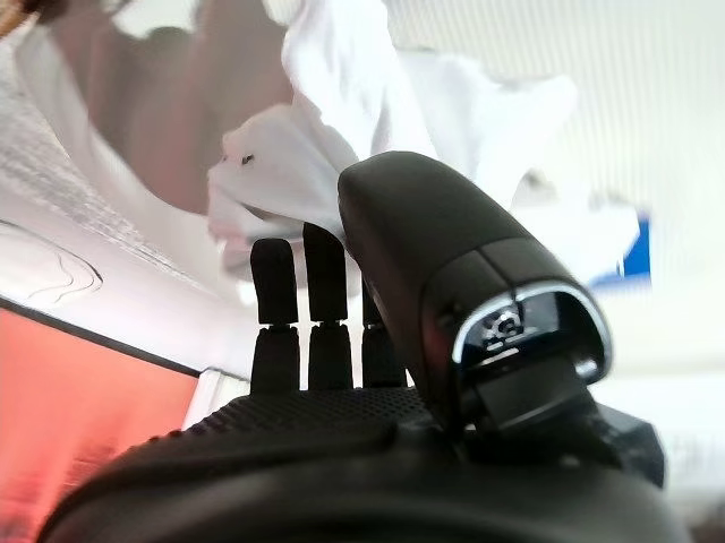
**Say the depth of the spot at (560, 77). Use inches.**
5.9 in

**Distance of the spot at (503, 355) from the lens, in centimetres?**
5.1 cm

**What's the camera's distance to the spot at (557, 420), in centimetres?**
4.7 cm

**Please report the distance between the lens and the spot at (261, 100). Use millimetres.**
206 mm

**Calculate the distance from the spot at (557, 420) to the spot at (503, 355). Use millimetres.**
10 mm

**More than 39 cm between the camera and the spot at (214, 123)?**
no

